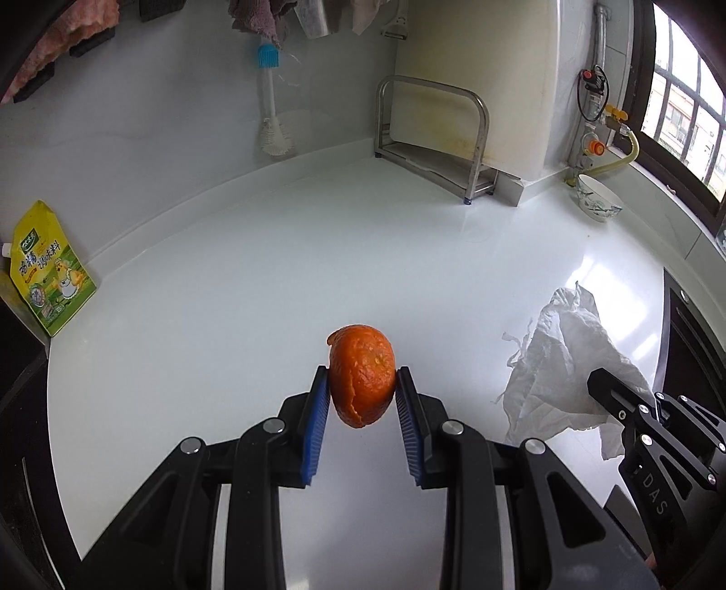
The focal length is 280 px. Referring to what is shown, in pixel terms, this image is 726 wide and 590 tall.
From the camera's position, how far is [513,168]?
29.1 cm

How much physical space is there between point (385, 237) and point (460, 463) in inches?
11.16

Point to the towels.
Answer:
(258, 17)

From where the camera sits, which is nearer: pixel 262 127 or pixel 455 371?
pixel 455 371

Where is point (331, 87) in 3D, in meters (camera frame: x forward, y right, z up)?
(0.335, -0.049, 0.339)

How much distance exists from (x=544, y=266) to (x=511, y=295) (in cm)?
8.8

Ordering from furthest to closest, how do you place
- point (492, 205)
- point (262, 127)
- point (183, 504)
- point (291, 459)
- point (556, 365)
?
1. point (492, 205)
2. point (262, 127)
3. point (556, 365)
4. point (291, 459)
5. point (183, 504)

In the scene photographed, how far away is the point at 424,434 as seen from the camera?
0.077m

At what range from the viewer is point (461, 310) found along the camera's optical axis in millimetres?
253

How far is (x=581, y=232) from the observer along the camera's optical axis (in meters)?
0.359

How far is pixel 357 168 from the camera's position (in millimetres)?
440

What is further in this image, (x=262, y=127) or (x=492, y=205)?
(x=492, y=205)

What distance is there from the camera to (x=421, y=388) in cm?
20.5

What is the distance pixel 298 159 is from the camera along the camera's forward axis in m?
0.396

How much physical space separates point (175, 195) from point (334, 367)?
370mm

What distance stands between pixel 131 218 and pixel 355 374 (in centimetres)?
39.6

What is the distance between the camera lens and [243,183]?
36.4cm

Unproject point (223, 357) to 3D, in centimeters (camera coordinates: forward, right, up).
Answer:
(21.8, -12.1, -4.6)
